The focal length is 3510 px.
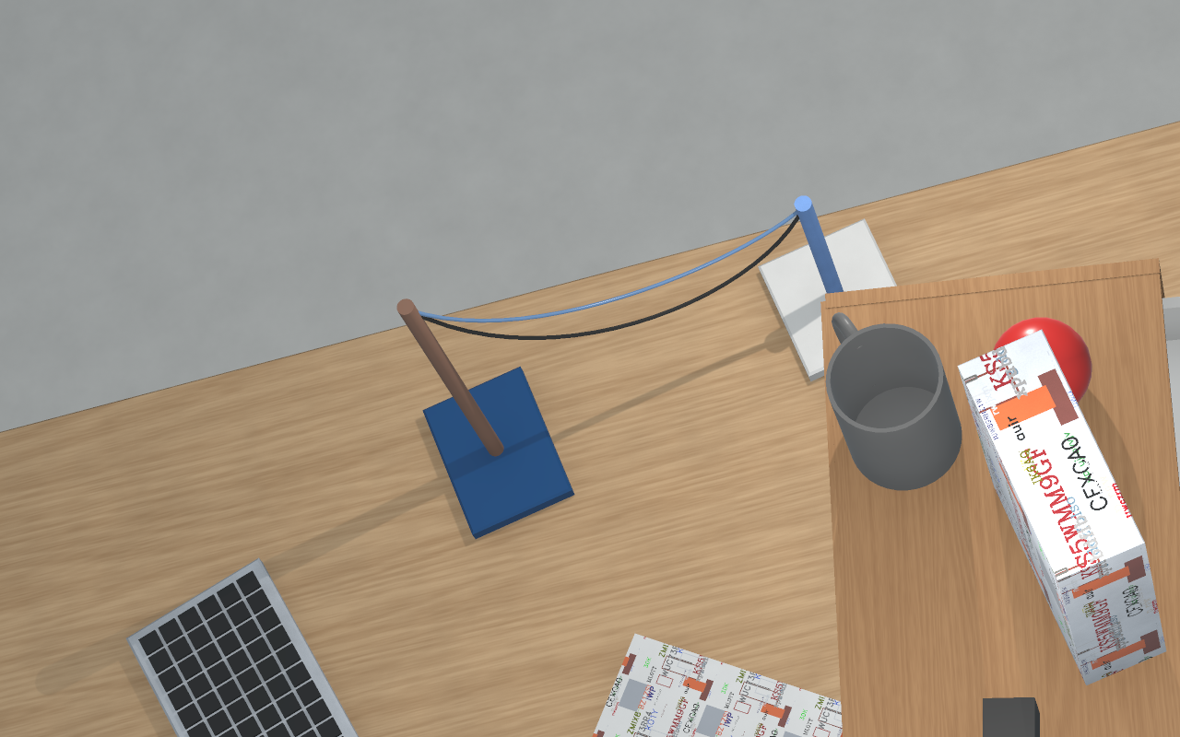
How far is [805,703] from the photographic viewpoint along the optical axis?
9.157ft

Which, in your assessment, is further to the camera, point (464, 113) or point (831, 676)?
point (464, 113)

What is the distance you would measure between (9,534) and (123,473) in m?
0.11

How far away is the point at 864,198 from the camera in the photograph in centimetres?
364.6

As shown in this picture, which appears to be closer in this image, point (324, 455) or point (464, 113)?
point (324, 455)

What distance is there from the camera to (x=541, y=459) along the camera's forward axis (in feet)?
9.58

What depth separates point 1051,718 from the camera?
230.5 cm

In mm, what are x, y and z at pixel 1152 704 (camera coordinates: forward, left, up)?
(2294, -368, -220)

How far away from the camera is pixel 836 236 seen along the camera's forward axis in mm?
2941

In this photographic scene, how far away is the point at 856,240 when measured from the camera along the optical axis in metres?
2.94

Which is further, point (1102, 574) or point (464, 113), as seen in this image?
point (464, 113)

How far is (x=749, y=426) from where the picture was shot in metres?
2.91

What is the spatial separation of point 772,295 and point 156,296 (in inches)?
41.28

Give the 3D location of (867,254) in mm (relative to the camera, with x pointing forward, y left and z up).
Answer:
(2929, -232, 95)

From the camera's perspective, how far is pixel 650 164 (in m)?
3.71

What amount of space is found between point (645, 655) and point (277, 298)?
1.03m

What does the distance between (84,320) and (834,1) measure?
2.876 feet

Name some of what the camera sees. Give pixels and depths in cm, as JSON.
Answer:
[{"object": "mug", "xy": [892, 403], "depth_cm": 241.1}]
